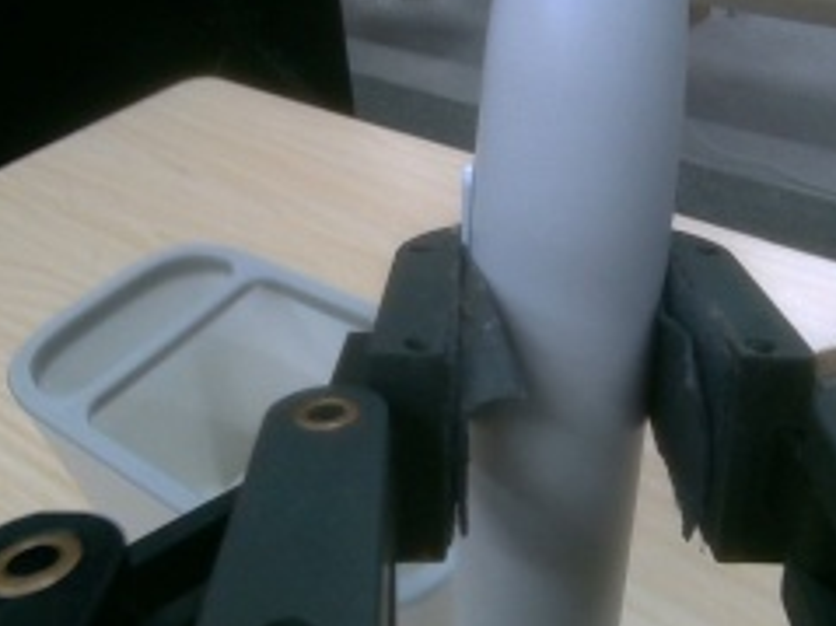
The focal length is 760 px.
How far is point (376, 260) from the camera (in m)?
0.43
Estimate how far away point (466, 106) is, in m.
1.78
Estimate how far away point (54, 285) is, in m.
0.42
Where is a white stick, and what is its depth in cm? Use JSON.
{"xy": [585, 40], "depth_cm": 8.4}
